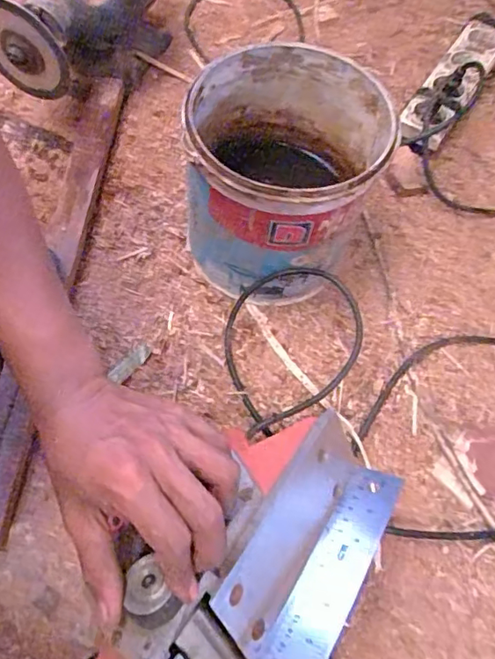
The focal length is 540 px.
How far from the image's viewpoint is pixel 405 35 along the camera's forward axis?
839 millimetres

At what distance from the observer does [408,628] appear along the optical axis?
1.580ft

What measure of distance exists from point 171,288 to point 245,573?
30.1 cm

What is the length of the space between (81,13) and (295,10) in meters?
0.395

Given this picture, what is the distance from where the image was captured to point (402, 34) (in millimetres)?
846

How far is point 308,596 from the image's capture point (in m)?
0.388

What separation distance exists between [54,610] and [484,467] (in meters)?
0.400

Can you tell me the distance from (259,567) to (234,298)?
10.87 inches

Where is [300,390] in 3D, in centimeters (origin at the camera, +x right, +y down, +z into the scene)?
(4.9, 5.7, 53.8)

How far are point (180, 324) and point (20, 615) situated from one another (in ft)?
0.936

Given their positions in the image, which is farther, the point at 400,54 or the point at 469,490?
the point at 400,54

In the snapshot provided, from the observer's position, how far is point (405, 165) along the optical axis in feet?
2.231

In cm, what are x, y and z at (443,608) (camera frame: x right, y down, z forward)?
(16.1, 23.0, 49.4)

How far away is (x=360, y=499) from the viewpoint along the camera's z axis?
1.434 ft

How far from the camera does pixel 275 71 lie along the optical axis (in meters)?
0.520

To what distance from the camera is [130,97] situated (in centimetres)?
71.2

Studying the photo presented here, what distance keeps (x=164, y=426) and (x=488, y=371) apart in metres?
0.387

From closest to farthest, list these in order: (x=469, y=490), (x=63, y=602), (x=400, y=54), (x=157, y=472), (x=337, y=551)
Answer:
(x=157, y=472), (x=337, y=551), (x=63, y=602), (x=469, y=490), (x=400, y=54)

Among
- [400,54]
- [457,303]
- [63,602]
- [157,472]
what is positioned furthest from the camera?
[400,54]

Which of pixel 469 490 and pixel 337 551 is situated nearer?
pixel 337 551

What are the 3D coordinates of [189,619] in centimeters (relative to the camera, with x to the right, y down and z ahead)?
(-3.5, 16.7, 32.9)

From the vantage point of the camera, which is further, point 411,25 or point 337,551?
point 411,25

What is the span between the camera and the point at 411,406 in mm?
556
